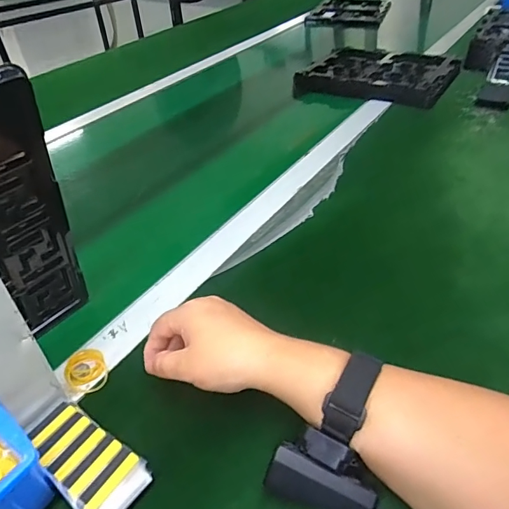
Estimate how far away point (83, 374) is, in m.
0.380
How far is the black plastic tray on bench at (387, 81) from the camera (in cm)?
86.6
